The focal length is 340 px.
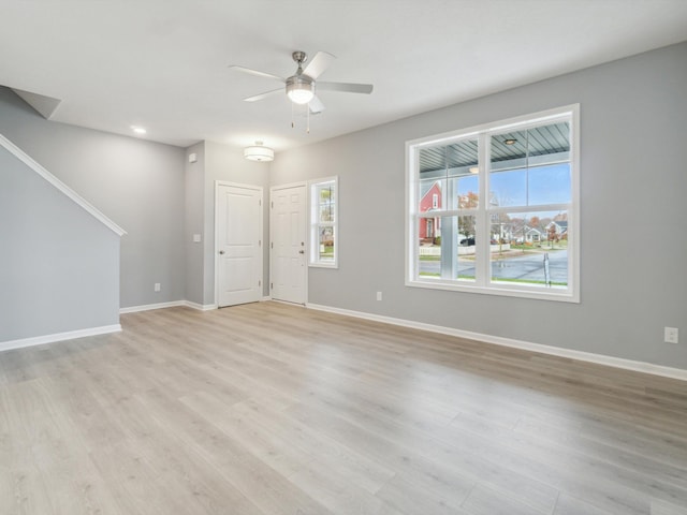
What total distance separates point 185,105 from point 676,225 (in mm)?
5225

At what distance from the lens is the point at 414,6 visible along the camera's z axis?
240 centimetres

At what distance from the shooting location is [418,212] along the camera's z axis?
4.55 m

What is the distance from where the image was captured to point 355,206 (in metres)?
5.16

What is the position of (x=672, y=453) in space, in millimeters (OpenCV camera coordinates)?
(1827, 1088, 1862)

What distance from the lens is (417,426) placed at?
2.12m

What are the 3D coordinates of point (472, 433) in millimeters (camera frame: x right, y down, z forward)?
(789, 1077, 2047)

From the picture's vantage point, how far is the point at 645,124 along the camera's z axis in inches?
117

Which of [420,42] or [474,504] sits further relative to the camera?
[420,42]

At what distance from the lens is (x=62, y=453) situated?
1.84m

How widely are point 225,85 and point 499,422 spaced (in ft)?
13.0

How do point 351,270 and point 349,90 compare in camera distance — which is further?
point 351,270

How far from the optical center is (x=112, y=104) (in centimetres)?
415

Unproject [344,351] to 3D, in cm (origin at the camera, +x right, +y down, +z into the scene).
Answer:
(1, 100, 356)

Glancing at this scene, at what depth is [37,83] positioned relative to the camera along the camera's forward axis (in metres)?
3.57

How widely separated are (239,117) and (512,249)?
3857mm

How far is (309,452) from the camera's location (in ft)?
6.09

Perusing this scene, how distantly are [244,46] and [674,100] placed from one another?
371 cm

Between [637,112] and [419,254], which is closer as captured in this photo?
[637,112]

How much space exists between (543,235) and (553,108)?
51.1 inches

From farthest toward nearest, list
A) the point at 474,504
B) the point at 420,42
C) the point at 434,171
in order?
1. the point at 434,171
2. the point at 420,42
3. the point at 474,504

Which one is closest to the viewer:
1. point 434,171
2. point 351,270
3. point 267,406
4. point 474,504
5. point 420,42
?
point 474,504

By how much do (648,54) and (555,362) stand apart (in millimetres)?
2883
